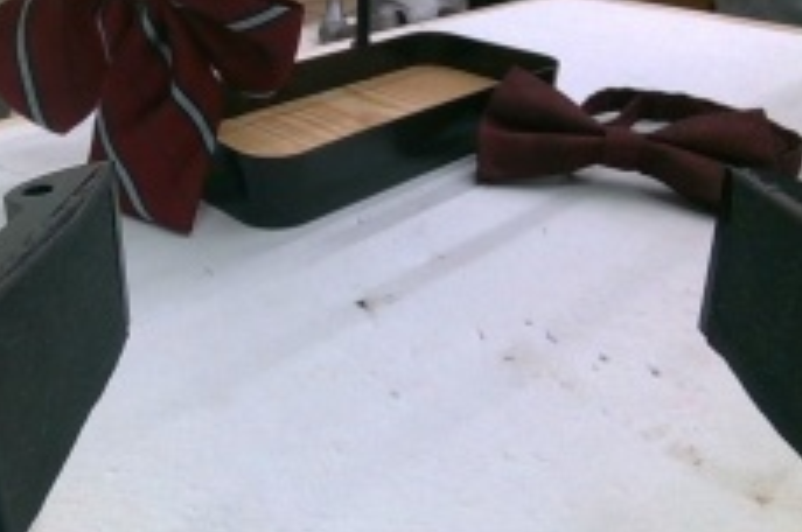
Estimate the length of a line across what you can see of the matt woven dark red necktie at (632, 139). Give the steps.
Physical size ~ 13.8 cm
Edges: (480, 123), (801, 158)
Apparent size = sqrt((801 - 480)**2 + (158 - 123)**2) = 323 px
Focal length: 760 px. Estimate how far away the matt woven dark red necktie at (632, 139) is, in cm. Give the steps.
Depth = focal length * physical size / apparent size = 760 * 13.8 / 323 = 32.5 cm
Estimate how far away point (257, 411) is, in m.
0.203
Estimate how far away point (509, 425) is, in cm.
19.8
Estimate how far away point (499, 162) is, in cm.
32.8
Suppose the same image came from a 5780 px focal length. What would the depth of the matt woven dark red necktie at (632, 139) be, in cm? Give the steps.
Depth = focal length * physical size / apparent size = 5780 * 13.8 / 323 = 246.9 cm
